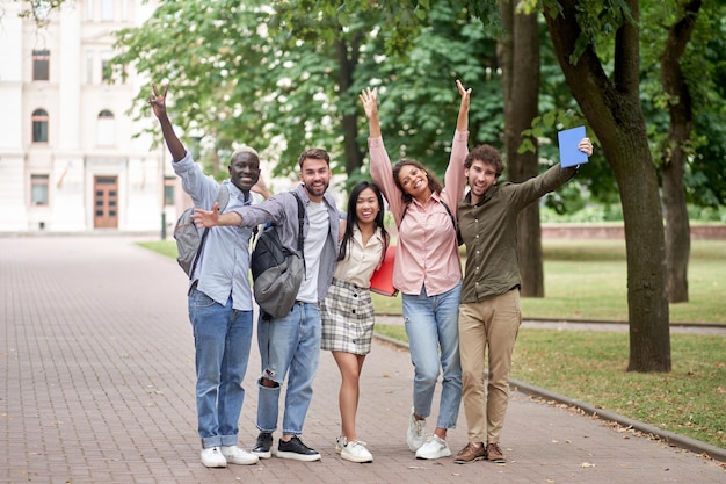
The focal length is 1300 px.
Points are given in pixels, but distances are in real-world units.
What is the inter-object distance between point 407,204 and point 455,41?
82.7 feet

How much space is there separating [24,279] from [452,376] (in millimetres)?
22365

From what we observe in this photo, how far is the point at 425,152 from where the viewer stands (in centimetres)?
3444

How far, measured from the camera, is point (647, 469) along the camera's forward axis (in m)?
8.02

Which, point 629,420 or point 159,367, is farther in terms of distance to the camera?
point 159,367

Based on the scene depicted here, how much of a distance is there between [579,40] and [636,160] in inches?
51.9

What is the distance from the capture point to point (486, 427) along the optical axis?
321 inches

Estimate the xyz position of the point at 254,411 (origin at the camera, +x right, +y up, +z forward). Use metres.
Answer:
(-0.86, -1.34, 10.28)

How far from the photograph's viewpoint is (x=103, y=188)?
69.3m

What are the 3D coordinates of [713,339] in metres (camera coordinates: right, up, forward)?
(4.35, -1.21, 16.14)

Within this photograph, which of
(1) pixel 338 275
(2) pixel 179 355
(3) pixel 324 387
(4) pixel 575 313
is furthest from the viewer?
(4) pixel 575 313

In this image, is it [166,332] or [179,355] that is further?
[166,332]

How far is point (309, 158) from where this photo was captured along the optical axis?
791 cm

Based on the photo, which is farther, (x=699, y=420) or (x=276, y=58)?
(x=276, y=58)

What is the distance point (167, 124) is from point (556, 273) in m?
26.7

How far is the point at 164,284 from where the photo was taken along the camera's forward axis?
2752cm

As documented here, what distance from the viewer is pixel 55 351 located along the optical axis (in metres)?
14.6

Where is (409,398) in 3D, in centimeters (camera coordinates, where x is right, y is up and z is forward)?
(40, -135, 1120)

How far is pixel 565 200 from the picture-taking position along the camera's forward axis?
37562 millimetres

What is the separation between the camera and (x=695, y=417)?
32.0 feet

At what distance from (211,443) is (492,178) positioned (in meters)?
2.36

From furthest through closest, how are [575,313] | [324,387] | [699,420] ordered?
[575,313]
[324,387]
[699,420]

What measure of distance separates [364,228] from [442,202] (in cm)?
54
